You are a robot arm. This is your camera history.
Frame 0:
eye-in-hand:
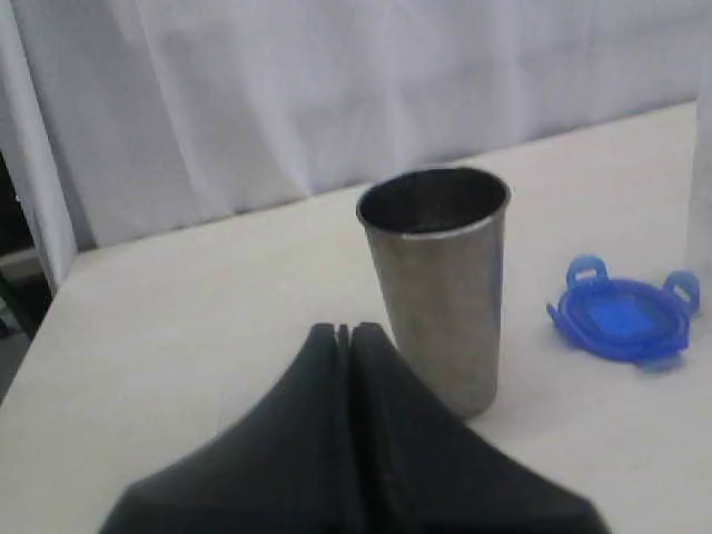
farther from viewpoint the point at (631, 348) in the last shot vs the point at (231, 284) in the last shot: The point at (231, 284) in the last shot
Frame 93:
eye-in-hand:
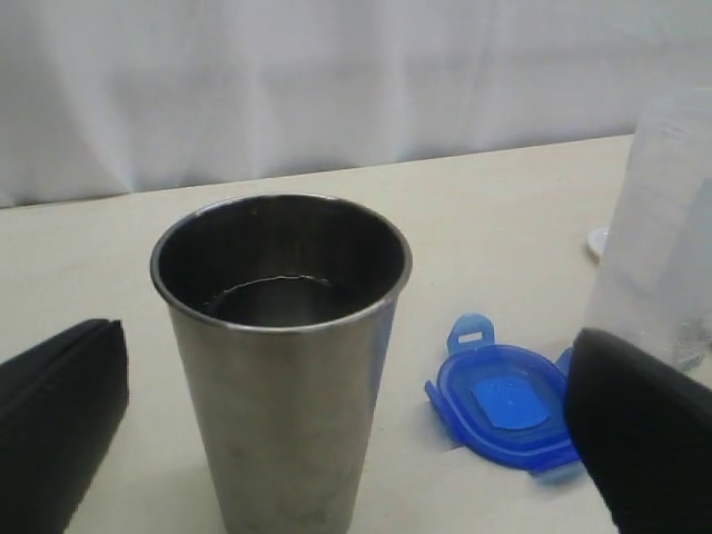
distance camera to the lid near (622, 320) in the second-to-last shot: 16 inches
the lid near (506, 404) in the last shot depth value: 13 inches
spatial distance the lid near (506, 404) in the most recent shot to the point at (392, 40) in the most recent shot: 15 inches
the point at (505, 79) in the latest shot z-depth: 25 inches
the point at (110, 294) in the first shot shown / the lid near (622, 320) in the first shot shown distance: 19 inches
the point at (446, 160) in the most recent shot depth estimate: 25 inches
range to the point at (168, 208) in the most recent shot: 20 inches
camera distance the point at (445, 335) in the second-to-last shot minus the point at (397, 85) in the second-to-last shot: -13 inches
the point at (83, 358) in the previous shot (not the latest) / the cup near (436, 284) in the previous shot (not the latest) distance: 14 inches
